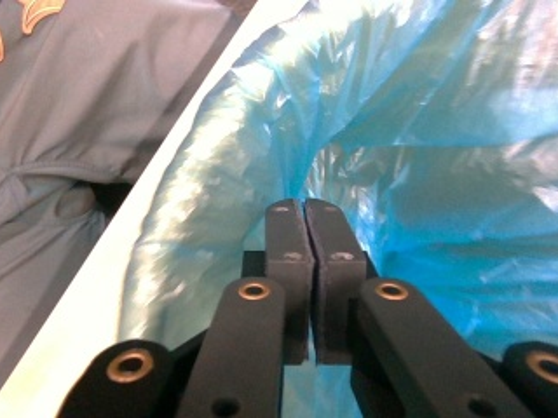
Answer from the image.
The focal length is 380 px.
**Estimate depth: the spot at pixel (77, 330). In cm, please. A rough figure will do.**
Depth: 25 cm.

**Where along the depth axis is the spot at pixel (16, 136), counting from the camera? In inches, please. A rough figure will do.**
Maybe 13 in.

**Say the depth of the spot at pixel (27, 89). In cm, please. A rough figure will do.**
Its depth is about 33 cm.

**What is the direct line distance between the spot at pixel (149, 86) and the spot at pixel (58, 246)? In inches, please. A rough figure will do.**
Straight line: 7 in.

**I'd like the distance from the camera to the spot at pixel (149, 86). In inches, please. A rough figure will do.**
Around 15 in.

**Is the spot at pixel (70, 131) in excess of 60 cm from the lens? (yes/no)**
No

